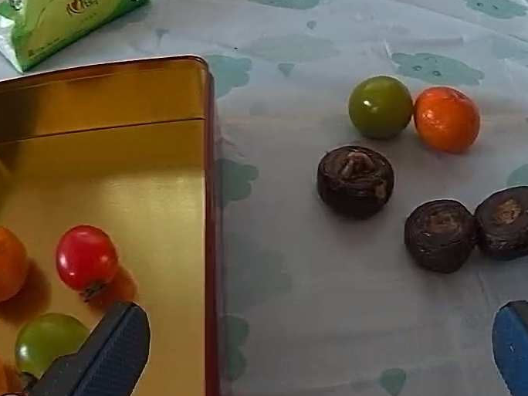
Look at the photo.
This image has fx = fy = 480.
Compare the depth of the green tomato at pixel column 382, row 106 and the dark wrinkled fruit at pixel column 441, row 231. Which is farther?

green tomato

Check whether the width of the green tomato at pixel column 382, row 106 is under 2cm. Answer yes or no.

no

